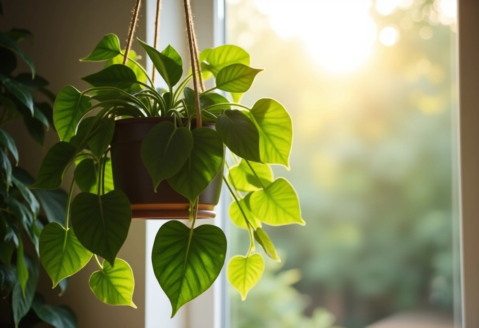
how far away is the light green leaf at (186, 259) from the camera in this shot 907 millimetres.
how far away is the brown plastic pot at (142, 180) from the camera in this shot 1016 millimetres.
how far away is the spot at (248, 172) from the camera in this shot 1218 millimetres.
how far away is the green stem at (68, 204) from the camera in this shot 1079 millimetres.
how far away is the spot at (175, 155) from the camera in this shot 891 millimetres.
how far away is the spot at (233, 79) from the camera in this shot 1086 millimetres.
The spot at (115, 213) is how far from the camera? 908 millimetres.
